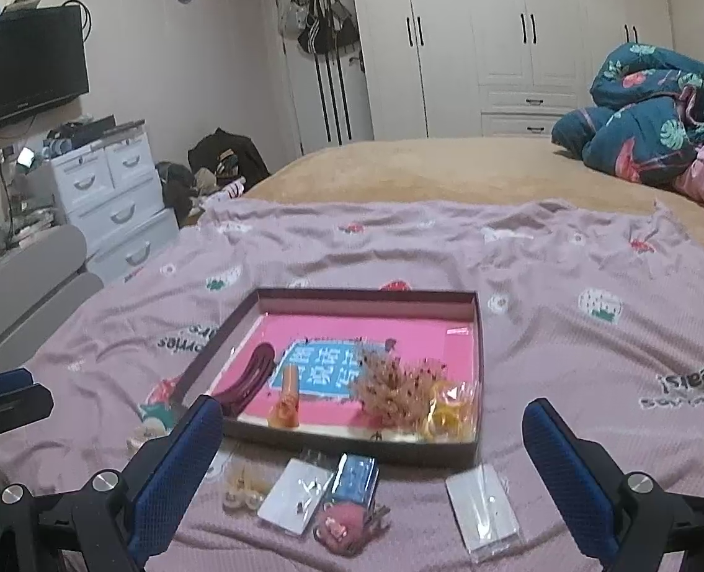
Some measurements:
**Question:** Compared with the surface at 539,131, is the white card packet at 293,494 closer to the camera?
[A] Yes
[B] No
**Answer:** [A]

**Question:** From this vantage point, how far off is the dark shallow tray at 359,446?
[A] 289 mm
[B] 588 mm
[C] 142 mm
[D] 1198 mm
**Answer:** [A]

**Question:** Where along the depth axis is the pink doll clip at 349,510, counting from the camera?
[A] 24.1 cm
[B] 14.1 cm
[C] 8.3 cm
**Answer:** [A]

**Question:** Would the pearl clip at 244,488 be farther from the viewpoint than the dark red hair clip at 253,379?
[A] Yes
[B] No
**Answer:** [B]

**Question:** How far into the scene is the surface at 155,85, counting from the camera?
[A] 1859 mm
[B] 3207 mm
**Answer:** [A]

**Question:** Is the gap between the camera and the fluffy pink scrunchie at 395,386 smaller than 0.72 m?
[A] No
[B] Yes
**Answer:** [B]

